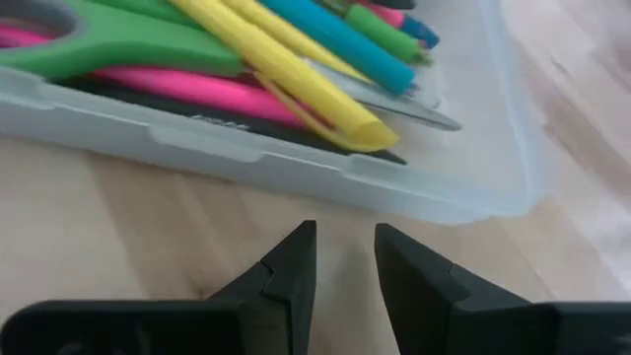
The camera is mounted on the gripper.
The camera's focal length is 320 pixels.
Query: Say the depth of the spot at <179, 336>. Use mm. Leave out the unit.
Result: 36
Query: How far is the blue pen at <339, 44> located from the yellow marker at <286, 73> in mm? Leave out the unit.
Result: 25
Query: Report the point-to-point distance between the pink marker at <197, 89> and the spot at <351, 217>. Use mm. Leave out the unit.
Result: 67
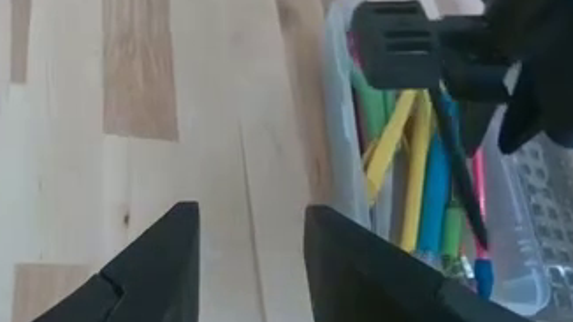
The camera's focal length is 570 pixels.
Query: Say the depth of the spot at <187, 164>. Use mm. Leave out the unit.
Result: 332
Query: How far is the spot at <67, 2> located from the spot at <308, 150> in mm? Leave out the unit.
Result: 181
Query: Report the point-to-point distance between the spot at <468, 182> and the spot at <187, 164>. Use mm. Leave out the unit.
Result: 197
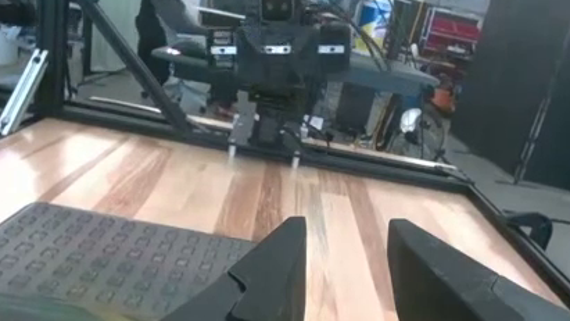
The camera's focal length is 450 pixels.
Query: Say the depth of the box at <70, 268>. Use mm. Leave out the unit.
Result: 296
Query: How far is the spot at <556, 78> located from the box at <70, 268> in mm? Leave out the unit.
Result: 4088
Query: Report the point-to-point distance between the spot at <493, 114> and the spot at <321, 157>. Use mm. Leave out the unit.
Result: 4002
